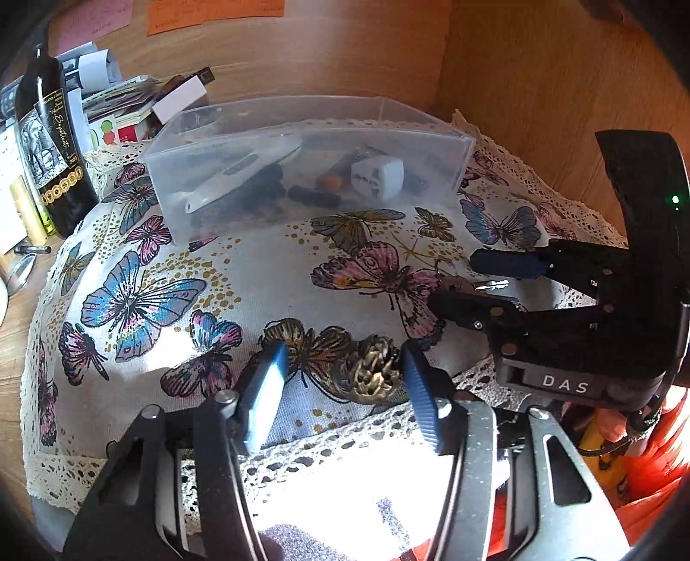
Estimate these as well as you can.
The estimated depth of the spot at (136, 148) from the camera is 8.5 inches.
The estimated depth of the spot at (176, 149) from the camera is 4.5 inches.
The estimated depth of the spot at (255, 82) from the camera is 12.3 inches.
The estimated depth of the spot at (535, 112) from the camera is 10.1 inches.
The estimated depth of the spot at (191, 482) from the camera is 2.8 inches.
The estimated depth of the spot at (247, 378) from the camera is 3.4 inches.
